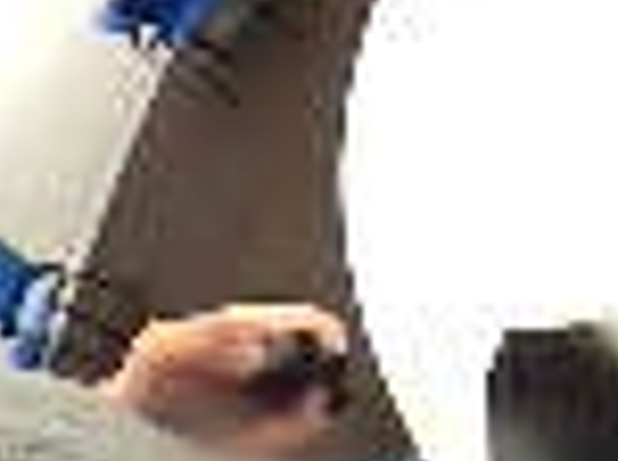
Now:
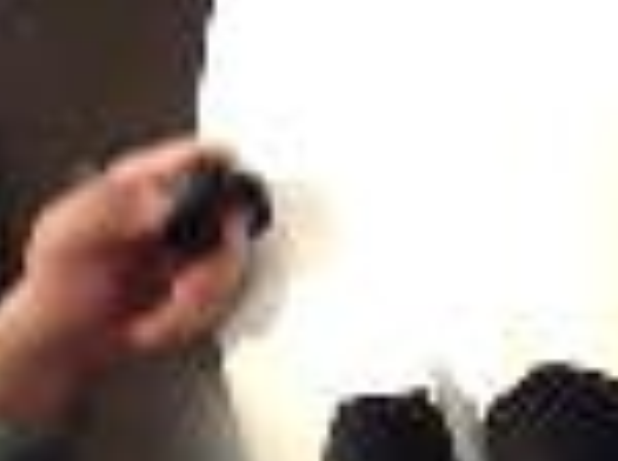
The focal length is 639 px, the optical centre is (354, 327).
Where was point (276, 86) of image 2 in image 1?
[400, 154]
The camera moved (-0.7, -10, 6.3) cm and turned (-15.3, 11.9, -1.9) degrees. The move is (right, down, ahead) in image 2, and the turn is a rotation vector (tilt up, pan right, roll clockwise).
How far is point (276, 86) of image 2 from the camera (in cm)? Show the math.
Same point in image 1: (400, 154)
Lens distortion: too large to triangulate
Depth by eye ~ 30.5 cm
